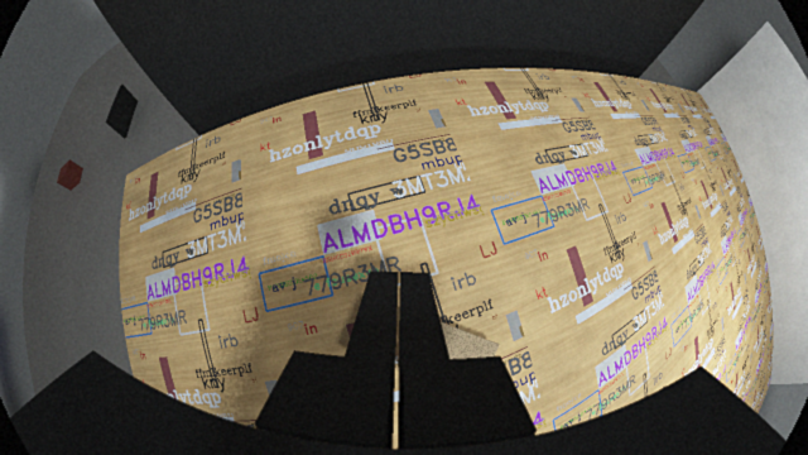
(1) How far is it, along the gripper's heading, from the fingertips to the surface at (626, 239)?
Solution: 120 millimeters
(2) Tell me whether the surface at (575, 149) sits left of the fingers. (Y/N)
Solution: N
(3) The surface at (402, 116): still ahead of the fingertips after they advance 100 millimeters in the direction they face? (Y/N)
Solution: Y
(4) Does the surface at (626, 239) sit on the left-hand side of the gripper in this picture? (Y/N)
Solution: N
